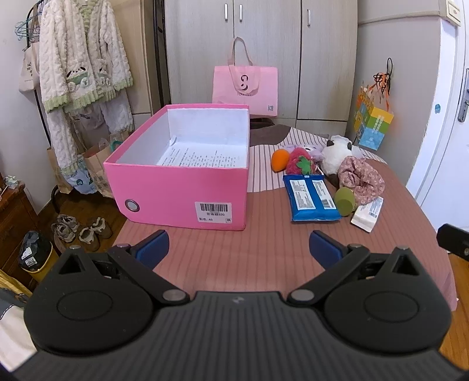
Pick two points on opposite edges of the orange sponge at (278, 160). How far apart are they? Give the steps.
Actual size ≈ 5.1 cm
Opposite edges: (276, 171), (282, 148)
Size in the image = sqrt((282 - 276)^2 + (171 - 148)^2) = 24 px
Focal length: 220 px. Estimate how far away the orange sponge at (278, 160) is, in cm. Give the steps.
Depth = focal length * actual size / size in the image = 220 * 5.1 / 24 = 46.8 cm
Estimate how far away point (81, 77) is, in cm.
72.9
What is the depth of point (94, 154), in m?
0.987
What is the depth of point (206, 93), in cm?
109.6
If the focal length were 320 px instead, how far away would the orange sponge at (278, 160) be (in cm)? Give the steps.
Depth = focal length * actual size / size in the image = 320 * 5.1 / 24 = 68.0 cm
